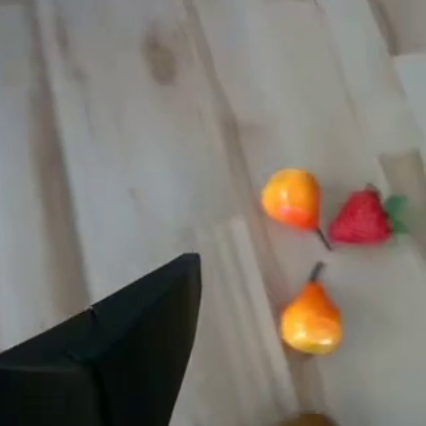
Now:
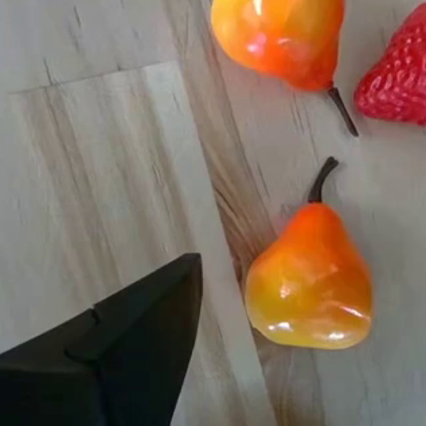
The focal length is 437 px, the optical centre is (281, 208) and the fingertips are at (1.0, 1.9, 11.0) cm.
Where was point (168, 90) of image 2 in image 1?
[240, 232]
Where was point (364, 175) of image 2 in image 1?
[335, 270]
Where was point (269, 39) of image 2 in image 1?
[288, 208]
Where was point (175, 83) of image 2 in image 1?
[243, 229]
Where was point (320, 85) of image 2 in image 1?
[312, 228]
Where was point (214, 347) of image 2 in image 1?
[263, 357]
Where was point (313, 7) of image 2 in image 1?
[307, 194]
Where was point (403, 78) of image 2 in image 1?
[348, 223]
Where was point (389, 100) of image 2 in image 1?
[344, 233]
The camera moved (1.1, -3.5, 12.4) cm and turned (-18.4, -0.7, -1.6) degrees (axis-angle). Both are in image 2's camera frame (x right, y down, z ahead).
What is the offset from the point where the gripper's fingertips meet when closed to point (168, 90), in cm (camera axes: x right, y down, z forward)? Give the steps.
Match in image 1: (240, 232)
Lens distortion: small
Corrected for the turn = (240, 232) rotated by (18.4, 0.7, 1.6) degrees = (245, 88)
Shift in x = 245 − 168 = 77 px
Pixels from centre = 245 − 281 = -36 px
Depth = (focal length × move right − pixels from centre × move ahead) ÷ shift = (437 × 1.1 − (-36) × 12.4) ÷ 77 = (480.7 − (-446.4)) ÷ 77 = 927.1 ÷ 77 = 12.0 cm
Right of the camera = (x − centre x) × depth ÷ focal length = (168 − 281) × 12.0 ÷ 437 = -3.1 cm
Down from the camera = (y − centre y) × depth ÷ focal length = (90 − 208) × 12.0 ÷ 437 = -3.2 cm
From the fingertips = (right, down, depth) − fingertips = (-3.1, -3.2, 12.0) − (1.0, 1.9, 11.0) = (-4.1, -5.1, 1.0) cm
If I closed now, would that point be between the fingertips? no
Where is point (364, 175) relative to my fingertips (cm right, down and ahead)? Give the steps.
Match in image 1: (335, 270)
Lens distortion: small
Corrected for the turn = (335, 270) rotated by (18.4, 0.7, 1.6) degrees = (341, 130)
Shift in y = 130 − 175 = -45 px
Pixels from centre = 130 − 208 = -78 px
Depth = (focal length × move down − pixels from centre × move ahead) ÷ shift = (437 × (-3.5) − (-78) × 12.4) ÷ (-45) = (-1529.5 − (-967.2)) ÷ (-45) = -562.3 ÷ (-45) = 12.5 cm
Right of the camera = (x − centre x) × depth ÷ focal length = (364 − 281) × 12.5 ÷ 437 = 2.4 cm
Down from the camera = (y − centre y) × depth ÷ focal length = (175 − 208) × 12.5 ÷ 437 = -0.9 cm
From the fingertips = (right, down, depth) − fingertips = (2.4, -0.9, 12.5) − (1.0, 1.9, 11.0) = (1.4, -2.8, 1.5) cm
If I closed now, would that point be between the fingertips? no
